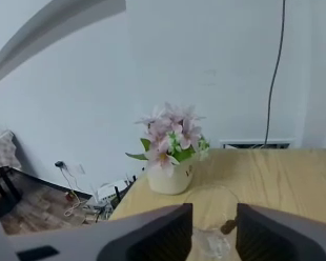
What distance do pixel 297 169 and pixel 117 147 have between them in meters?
0.953

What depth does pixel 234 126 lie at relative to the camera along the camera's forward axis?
0.586m

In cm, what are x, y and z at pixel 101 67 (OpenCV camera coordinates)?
(-34.0, -32.6, 84.0)

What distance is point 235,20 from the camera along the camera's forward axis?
430 mm

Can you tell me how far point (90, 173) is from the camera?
1.277 metres

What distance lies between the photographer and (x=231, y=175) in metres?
0.380

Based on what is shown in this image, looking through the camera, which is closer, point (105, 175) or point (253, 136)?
point (253, 136)

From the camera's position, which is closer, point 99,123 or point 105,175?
point 99,123

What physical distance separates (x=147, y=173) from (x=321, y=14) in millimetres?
719

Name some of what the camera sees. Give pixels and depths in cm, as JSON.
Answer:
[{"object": "cup", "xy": [211, 244], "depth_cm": 23.5}]

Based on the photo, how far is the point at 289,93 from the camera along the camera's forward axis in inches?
17.42

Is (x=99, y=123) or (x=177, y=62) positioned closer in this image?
(x=177, y=62)

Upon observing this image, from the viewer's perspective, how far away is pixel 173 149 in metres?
0.298

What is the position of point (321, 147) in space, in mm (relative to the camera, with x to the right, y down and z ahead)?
(602, 76, 417)

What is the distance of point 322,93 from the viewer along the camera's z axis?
14.06 inches

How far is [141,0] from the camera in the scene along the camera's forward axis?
531 millimetres

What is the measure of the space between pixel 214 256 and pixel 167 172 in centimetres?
17.2

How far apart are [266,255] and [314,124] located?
0.612m
